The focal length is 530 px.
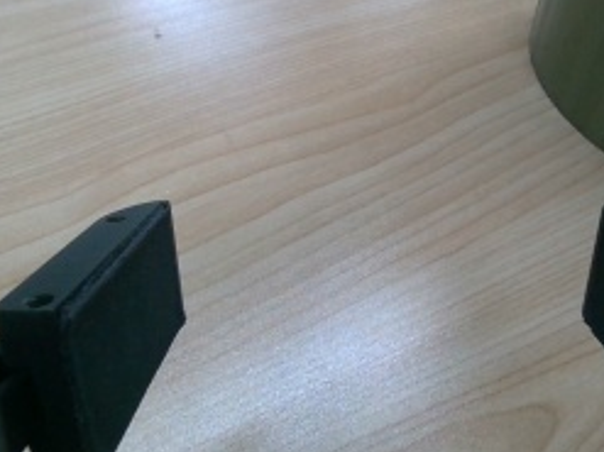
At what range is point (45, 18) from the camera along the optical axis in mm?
249

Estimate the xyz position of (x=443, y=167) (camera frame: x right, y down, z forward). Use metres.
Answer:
(0.052, -0.021, 0.192)

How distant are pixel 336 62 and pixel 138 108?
0.08m

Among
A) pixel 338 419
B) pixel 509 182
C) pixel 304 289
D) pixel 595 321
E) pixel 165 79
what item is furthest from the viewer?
pixel 165 79

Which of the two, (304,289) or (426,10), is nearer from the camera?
(304,289)

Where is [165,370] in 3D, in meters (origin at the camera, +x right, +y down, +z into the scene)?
(-0.037, 0.040, 0.150)

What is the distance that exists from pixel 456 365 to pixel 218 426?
6.7 cm

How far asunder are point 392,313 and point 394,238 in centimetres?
2.8

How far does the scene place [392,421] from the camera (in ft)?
0.46

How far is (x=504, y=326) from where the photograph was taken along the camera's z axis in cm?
15.4

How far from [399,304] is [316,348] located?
0.095 ft

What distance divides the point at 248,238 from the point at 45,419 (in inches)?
4.18

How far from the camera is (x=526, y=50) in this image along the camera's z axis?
0.23 meters

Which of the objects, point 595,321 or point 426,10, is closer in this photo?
point 595,321

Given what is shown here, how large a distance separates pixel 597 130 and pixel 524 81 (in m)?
0.04

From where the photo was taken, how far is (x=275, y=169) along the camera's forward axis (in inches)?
7.58

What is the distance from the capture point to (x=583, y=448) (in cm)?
13.2

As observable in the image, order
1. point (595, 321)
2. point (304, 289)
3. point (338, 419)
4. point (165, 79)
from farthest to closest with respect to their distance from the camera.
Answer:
point (165, 79), point (304, 289), point (338, 419), point (595, 321)

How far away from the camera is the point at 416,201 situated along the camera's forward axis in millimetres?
183

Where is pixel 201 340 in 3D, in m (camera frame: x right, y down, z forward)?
(-0.028, 0.033, 0.155)

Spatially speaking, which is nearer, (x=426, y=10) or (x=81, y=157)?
(x=81, y=157)

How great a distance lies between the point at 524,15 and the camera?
249 mm

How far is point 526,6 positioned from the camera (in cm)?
25.3
